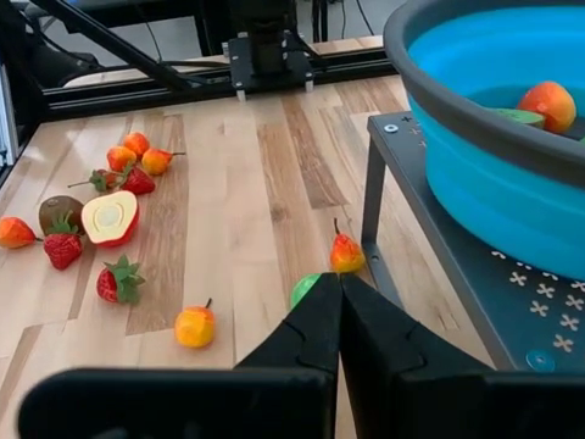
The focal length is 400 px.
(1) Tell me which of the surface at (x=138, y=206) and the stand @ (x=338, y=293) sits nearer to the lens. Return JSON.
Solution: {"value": "stand @ (x=338, y=293)"}
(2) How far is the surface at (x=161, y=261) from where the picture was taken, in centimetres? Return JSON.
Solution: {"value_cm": 38.4}
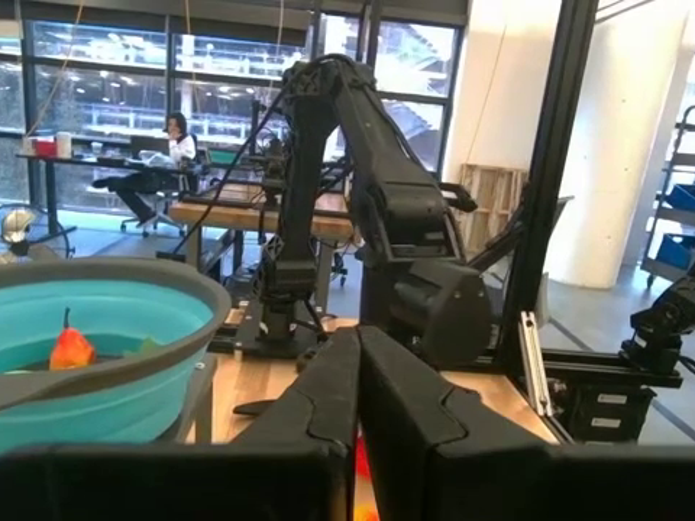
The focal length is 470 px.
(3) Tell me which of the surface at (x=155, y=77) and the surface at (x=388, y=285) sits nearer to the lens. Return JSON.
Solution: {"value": "surface at (x=388, y=285)"}
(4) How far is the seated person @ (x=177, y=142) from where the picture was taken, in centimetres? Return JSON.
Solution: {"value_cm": 359.9}
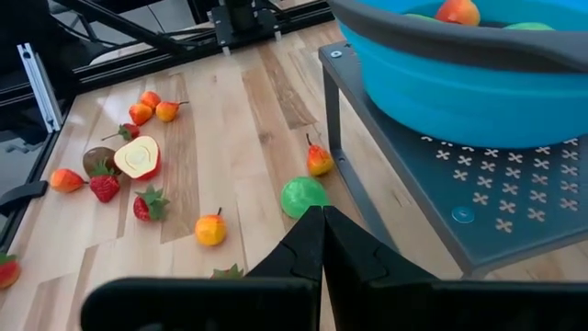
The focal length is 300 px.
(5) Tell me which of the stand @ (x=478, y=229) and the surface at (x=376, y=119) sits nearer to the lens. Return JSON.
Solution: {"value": "stand @ (x=478, y=229)"}
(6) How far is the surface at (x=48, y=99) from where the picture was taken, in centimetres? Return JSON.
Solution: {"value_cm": 50.9}
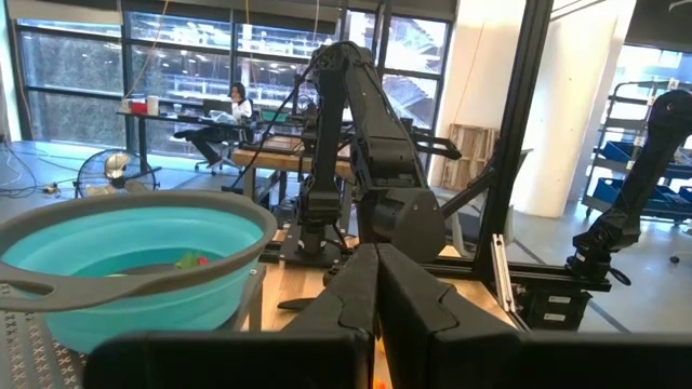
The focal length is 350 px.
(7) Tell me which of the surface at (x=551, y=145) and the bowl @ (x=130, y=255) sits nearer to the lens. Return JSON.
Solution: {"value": "bowl @ (x=130, y=255)"}
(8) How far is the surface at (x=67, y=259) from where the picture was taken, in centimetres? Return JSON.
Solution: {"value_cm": 29.0}
